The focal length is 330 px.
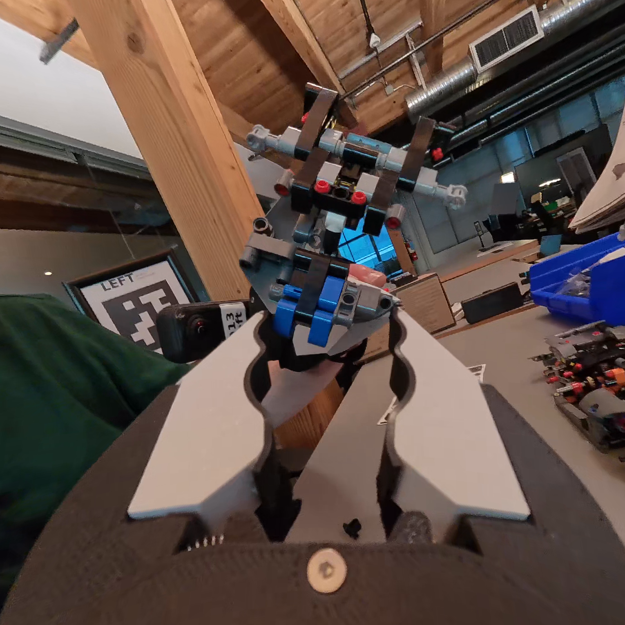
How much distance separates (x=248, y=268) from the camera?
0.490 feet

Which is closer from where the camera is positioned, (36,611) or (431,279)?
(36,611)

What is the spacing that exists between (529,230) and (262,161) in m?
4.034

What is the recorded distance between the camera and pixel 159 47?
823 mm

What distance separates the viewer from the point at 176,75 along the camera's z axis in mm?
832

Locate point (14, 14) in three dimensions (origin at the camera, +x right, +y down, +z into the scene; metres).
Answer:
(-1.668, -1.662, 2.141)

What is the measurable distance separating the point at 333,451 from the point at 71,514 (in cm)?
45.0

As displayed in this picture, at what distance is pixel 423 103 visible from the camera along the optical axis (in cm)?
435.8

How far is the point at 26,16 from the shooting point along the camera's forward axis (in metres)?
2.182

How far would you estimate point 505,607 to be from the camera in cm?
4.0

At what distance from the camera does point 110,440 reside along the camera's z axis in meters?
0.350

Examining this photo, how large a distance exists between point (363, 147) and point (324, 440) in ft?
1.521

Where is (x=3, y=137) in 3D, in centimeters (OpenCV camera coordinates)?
(-164.5, -92.0, 197.6)

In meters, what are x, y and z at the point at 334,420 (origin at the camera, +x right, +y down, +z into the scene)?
(0.043, 0.200, 0.586)

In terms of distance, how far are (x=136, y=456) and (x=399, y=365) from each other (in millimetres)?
73

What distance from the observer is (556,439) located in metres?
0.298

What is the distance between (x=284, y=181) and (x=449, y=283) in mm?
1760

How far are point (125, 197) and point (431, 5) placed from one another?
3.401 m

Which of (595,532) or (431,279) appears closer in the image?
(595,532)

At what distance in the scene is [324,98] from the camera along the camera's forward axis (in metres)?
0.158
